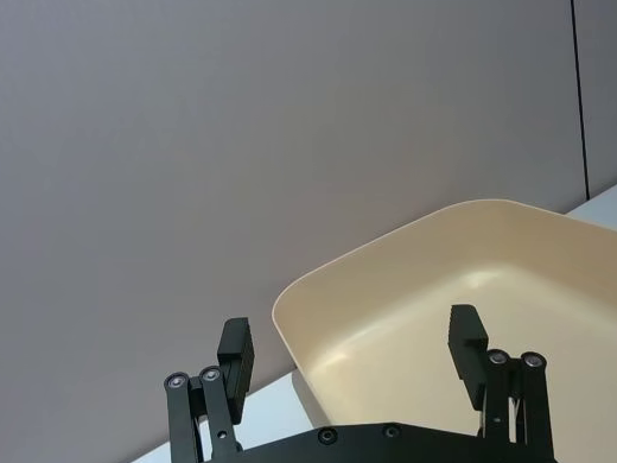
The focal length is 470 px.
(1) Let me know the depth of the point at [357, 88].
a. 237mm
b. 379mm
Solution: b
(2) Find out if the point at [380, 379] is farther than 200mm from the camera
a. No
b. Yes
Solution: b
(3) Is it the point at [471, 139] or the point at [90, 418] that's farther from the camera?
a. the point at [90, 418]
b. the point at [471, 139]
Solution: b
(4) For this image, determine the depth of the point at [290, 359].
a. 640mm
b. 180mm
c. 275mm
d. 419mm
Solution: d
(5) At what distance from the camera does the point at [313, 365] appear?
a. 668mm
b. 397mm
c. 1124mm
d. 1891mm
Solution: b
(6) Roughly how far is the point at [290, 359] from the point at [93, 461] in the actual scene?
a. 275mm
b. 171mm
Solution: b
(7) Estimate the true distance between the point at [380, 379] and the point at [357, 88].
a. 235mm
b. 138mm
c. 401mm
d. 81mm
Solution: a
